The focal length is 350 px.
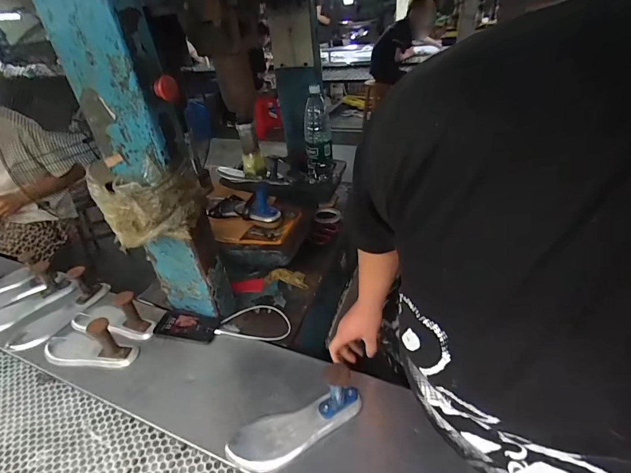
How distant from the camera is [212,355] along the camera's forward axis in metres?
0.766

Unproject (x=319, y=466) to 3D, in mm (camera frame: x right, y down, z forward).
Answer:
(6, 367, 559)

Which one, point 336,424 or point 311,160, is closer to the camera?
point 336,424

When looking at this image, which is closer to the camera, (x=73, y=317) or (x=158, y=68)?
(x=158, y=68)

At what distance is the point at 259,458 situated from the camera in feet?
1.858

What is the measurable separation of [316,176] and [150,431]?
0.860 meters

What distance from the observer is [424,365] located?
27.7 centimetres

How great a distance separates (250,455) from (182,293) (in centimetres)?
40.8

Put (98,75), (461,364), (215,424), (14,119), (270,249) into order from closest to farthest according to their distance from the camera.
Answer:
(461,364), (98,75), (215,424), (270,249), (14,119)

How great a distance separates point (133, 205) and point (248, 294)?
0.453 metres

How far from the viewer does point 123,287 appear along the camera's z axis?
7.953 ft

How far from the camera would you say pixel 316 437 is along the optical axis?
596mm

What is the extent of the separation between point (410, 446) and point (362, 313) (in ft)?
0.749

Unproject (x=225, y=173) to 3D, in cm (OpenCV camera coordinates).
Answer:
(-32.6, -22.6, 124.7)

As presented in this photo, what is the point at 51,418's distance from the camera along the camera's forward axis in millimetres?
698

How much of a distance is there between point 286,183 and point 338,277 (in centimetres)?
37.0

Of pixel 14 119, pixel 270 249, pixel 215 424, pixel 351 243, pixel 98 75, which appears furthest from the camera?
pixel 14 119

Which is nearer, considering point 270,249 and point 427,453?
point 427,453

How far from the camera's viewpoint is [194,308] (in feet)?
2.818

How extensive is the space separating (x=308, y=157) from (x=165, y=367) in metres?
0.761

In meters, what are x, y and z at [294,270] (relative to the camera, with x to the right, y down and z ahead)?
(-0.065, 0.105, 1.076)

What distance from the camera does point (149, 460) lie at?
613 mm

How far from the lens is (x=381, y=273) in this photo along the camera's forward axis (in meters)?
0.555
